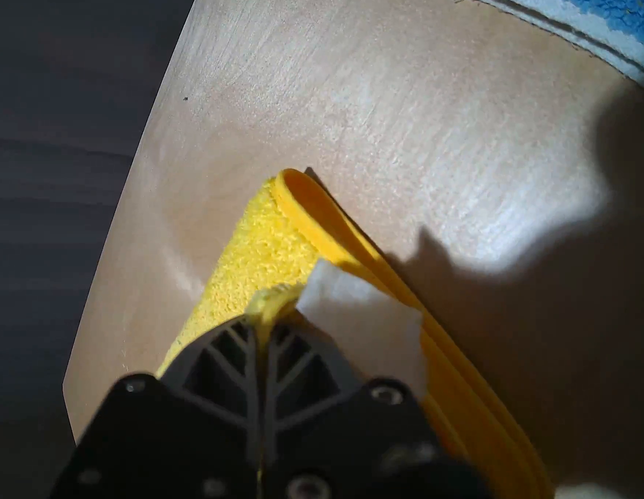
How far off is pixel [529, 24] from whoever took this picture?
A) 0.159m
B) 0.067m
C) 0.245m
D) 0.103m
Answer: D)
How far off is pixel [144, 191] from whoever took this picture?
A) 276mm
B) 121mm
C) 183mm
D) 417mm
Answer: A)
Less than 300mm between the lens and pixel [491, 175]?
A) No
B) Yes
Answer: B)
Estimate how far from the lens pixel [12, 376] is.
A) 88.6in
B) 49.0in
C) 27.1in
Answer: B)
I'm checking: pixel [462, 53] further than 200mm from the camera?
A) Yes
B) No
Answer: B)
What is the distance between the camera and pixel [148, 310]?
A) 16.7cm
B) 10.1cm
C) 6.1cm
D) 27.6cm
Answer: D)
